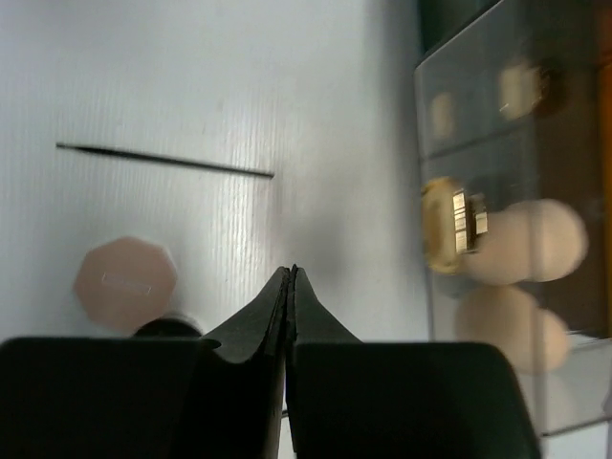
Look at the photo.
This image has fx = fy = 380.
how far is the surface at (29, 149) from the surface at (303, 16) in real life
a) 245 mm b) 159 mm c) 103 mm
a
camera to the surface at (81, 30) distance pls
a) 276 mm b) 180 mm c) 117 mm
a
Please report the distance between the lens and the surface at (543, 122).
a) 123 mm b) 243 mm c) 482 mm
b
